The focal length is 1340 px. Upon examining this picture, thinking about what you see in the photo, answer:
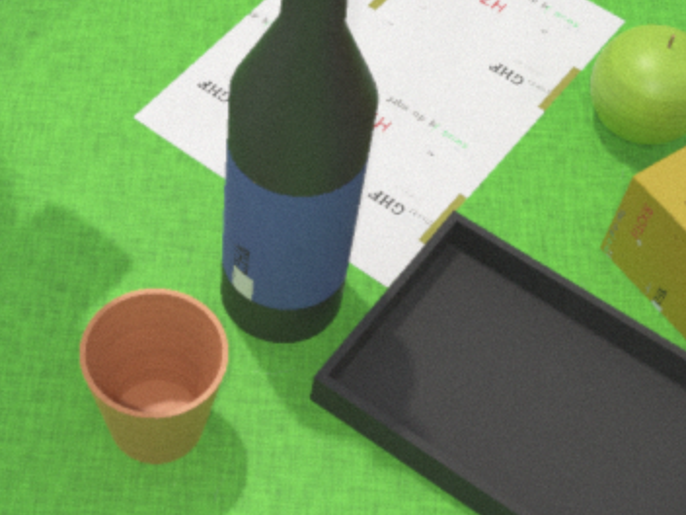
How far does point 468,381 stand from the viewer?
80.4 centimetres

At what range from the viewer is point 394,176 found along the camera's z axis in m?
0.887

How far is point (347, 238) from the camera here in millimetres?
746

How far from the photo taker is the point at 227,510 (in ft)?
2.446

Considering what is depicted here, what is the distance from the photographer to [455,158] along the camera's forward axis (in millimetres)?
900

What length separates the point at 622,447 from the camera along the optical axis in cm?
79.0

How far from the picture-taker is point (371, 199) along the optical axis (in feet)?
2.870

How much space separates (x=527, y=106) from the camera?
932 mm
